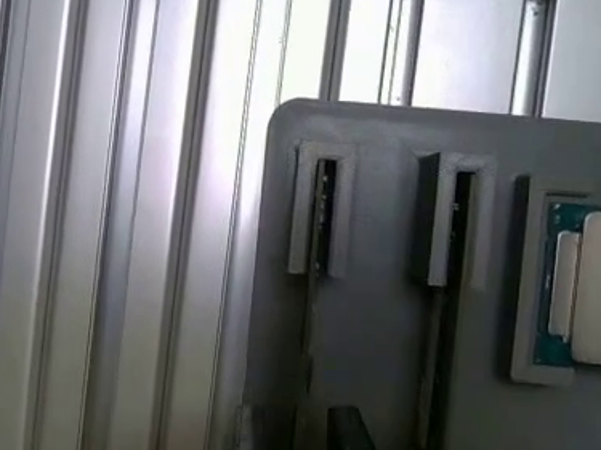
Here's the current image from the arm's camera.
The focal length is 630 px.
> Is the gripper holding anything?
No, the gripper doesn't appear to be holding anything.
> Where along the depth axis is point 383,28, counting from the camera (millimetres)? Leave out the unit.
196
> How much distance separates the camera from the holder at pixel 375,375 (millimetres)? Leave out the unit.
188
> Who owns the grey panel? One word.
Unknown
> Find the depth of the thin dark strip at pixel 306,327. (Unit: millimetres) Leave out the unit.
179
> how far away is point 100,120 from the camera in this shot
(Unit: millimetres) Leave out the unit.
192
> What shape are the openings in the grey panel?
Tall, narrow rectangles
